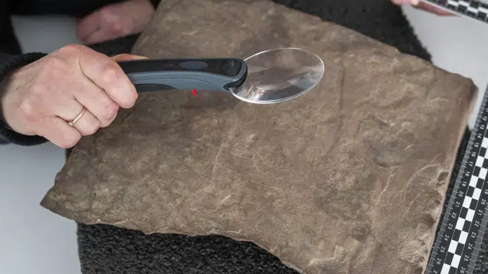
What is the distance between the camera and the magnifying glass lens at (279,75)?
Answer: 57.1 centimeters, roughly.
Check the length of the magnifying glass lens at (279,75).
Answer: It's about 7.9 centimeters long.
